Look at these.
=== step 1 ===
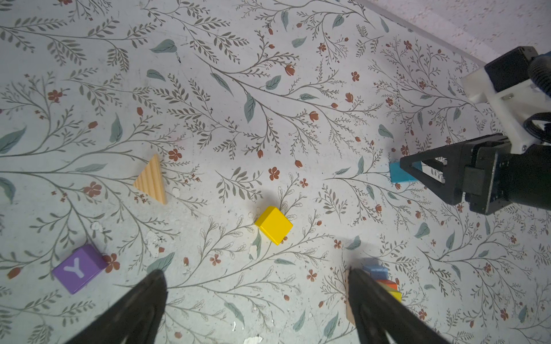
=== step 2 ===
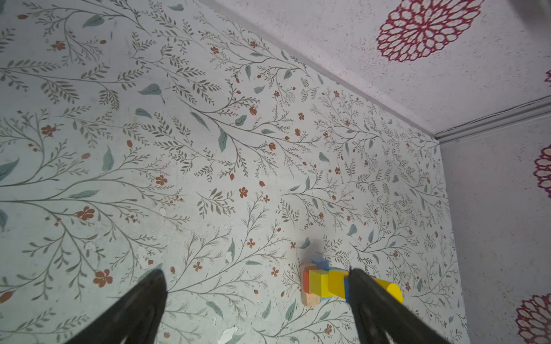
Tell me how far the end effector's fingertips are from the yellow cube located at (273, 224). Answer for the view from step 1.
132 mm.
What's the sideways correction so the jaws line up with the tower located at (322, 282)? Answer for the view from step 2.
98 mm right.
